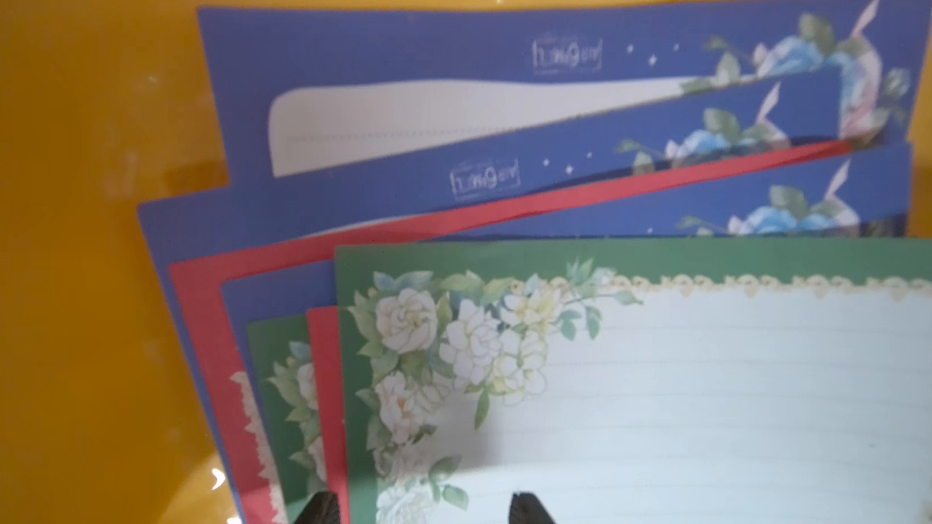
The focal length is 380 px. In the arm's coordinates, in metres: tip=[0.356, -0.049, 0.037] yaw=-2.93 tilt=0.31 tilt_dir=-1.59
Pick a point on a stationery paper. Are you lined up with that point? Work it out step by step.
Stationery paper: at (713, 392)
Where the gripper would land: (416, 469)
Offset right in the image ≈ 0.084 m
Offset up in the image ≈ 0.021 m
Image right, in the arm's axes = (cos(yaw), sin(yaw)) = (cos(-2.93), sin(-2.93)) = (-0.978, -0.210)
Image up, in the arm's axes = (-sin(yaw), cos(yaw)) = (0.210, -0.978)
Move = offset right * image right + offset up * image up = 0.084 * (-0.978, -0.210) + 0.021 * (0.210, -0.978) = (-0.078, -0.038) m
Goal = tip + move = (0.356, -0.049) + (-0.078, -0.038) = (0.278, -0.087) m
Length of the move = sqrt((-0.078)^2 + (-0.038)^2) = 0.087 m
Lined up (within 0.02 m)? 0.087 >= 0.02, so no
